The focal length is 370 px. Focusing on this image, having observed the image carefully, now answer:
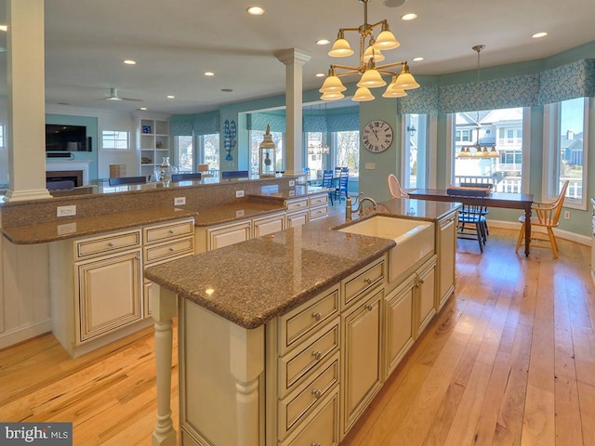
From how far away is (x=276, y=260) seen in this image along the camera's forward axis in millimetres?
1585

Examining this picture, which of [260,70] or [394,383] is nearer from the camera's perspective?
[394,383]

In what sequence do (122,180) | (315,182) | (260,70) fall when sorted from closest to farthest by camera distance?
(122,180)
(260,70)
(315,182)

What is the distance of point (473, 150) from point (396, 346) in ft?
16.6

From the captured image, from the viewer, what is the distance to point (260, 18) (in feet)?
12.1

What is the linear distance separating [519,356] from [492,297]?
3.41ft

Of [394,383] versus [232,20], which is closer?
[394,383]

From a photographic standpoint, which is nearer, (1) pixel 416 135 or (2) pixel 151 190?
(2) pixel 151 190

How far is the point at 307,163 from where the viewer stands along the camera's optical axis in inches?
436

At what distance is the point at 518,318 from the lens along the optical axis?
2875 mm

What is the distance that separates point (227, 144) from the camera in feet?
30.3

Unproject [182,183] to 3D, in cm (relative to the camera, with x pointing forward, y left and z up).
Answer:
(377, 117, 40)

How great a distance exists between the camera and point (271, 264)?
5.03ft

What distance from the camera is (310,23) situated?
151 inches

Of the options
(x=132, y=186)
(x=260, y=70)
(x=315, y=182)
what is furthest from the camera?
(x=315, y=182)

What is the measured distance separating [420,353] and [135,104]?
9.07 m

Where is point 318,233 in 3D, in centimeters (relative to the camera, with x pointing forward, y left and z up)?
(211, -12, -6)

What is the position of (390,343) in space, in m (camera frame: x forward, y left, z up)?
(1.91, -0.49, -0.63)

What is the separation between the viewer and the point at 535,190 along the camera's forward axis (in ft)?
19.5

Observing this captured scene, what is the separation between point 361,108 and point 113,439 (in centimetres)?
625

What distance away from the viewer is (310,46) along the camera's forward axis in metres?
4.61

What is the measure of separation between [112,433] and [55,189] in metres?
2.59

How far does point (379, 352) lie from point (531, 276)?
290 centimetres
